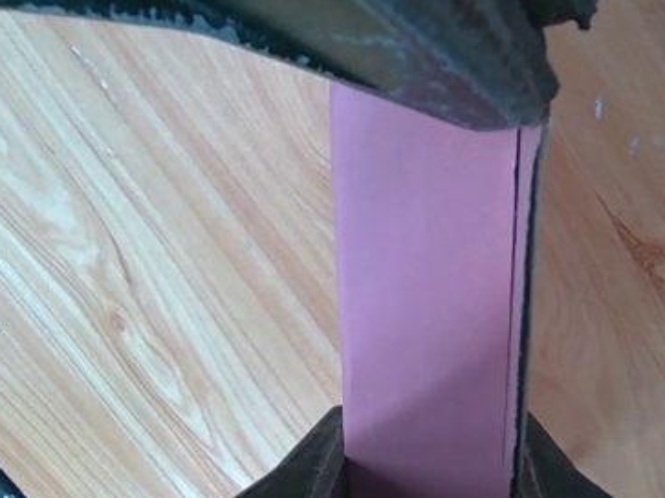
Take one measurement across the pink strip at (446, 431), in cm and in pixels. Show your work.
Actual size ≈ 2.3 cm
Opposite edges: (345, 431), (517, 431)
Apparent size = 517 − 345 = 172 px
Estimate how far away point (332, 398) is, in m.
0.208
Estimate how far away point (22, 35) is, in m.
0.192
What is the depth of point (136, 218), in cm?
20.3
